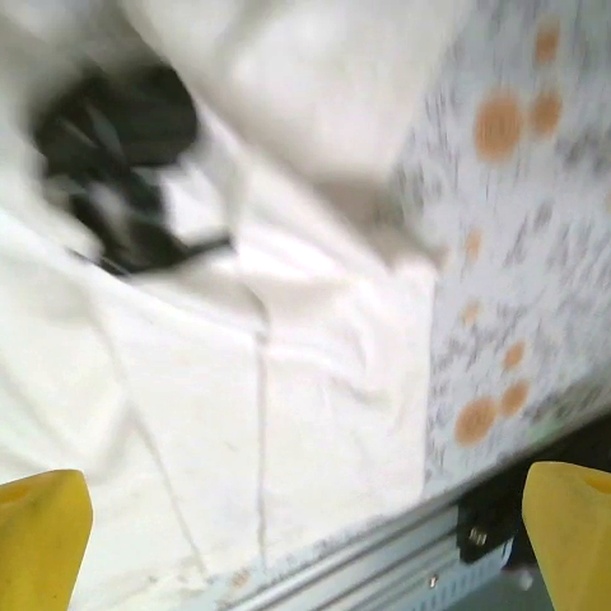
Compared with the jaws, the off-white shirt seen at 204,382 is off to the left.
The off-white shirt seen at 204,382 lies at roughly 243 mm from the camera.
